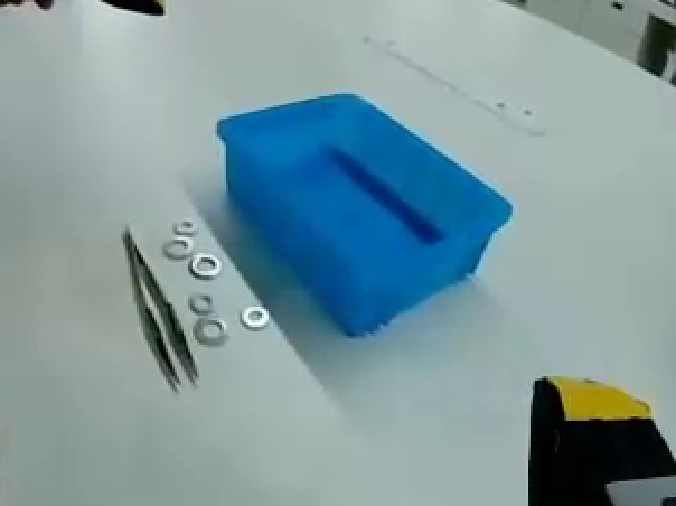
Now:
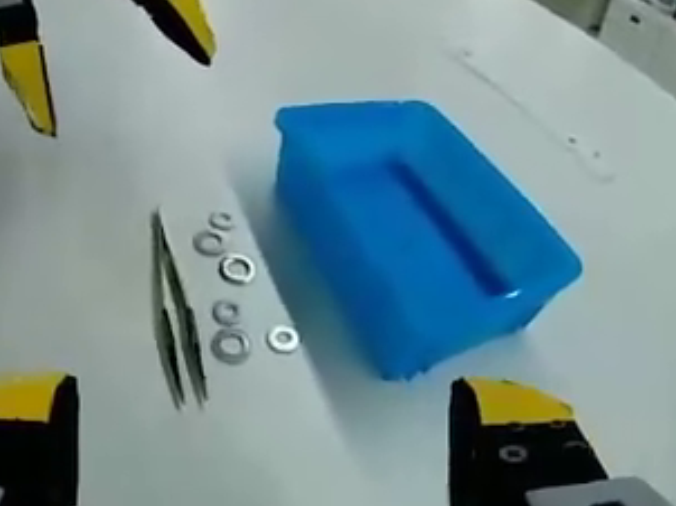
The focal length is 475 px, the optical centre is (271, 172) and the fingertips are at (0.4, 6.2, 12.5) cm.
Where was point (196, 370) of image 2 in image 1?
[184, 356]
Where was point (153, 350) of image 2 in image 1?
[144, 344]
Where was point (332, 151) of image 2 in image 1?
[270, 150]
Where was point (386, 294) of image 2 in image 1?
[339, 264]
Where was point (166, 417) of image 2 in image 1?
[164, 399]
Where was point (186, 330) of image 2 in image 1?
[170, 323]
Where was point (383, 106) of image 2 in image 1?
[314, 103]
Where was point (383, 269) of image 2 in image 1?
[329, 239]
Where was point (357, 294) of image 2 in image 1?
[312, 267]
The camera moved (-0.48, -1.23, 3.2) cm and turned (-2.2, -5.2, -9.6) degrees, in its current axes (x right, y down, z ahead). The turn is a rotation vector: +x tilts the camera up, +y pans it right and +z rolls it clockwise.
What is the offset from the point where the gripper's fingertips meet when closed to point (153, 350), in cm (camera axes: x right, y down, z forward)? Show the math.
Match in image 1: (144, 344)
Lens distortion: significant, but it mostly cancels in the depth
With the camera's turn undone = (144, 344) rotated by (2.2, 5.2, 9.6) degrees = (166, 301)
Shift in y = 301 - 350 = -49 px
Pixels from centre = 301 - 172 = 129 px
Depth = (focal length × move down - pixels from centre × move ahead) / shift = (475 × (-1.23) - 129 × 3.2) / (-49) = (-584.25 - 412.8) / (-49) = -997.05 / (-49) = 20.3 cm
Right of the camera ≈ -5.5 cm
Down from the camera ≈ 8.2 cm
Offset = (right, down, depth) - fingertips = (-5.5, 8.2, 20.3) - (0.4, 6.2, 12.5) = (-5.9, 2.0, 7.8) cm
Is that point where the fingertips would close? no
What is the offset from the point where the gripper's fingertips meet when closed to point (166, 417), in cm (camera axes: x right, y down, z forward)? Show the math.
Match in image 1: (164, 399)
Lens distortion: too large to triangulate
Depth by eye ≈ 17.9 cm
Right of the camera ≈ -4.5 cm
Down from the camera ≈ 10.4 cm
Offset = (right, down, depth) - fingertips = (-4.5, 10.4, 17.9) - (0.4, 6.2, 12.5) = (-4.9, 4.2, 5.4) cm
Is that point where the fingertips would close? no
